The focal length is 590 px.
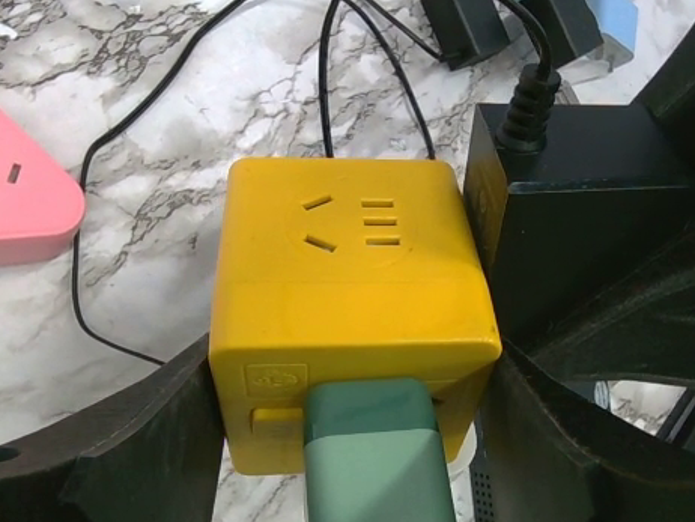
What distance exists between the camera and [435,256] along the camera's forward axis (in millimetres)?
128

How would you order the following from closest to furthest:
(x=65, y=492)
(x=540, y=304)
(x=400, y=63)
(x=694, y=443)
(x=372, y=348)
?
(x=65, y=492) → (x=372, y=348) → (x=540, y=304) → (x=400, y=63) → (x=694, y=443)

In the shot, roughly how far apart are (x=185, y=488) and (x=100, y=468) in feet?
0.117

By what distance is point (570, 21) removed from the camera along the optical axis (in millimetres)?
355

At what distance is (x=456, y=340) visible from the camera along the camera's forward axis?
0.377ft

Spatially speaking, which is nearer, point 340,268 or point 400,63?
point 340,268

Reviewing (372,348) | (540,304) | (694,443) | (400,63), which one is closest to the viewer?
(372,348)

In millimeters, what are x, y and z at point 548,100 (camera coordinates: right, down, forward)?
(40, -32, 114)

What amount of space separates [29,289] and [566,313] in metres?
0.204

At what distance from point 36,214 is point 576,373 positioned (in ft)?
0.613

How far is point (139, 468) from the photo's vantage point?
8.9cm

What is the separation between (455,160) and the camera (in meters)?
0.357

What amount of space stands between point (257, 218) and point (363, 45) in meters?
0.234

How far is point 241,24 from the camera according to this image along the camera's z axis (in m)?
0.301

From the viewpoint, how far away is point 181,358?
127mm

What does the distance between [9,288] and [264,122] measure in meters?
0.136

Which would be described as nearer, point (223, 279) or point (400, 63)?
point (223, 279)

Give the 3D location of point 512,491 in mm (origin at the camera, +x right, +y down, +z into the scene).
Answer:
(31, 43, 106)

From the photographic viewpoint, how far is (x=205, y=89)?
0.287 meters

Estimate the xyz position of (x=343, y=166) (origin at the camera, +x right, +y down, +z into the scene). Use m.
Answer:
(-0.001, -0.023, 0.147)

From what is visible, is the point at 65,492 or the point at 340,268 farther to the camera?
the point at 340,268

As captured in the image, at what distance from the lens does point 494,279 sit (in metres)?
0.131

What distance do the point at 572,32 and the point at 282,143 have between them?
195 mm
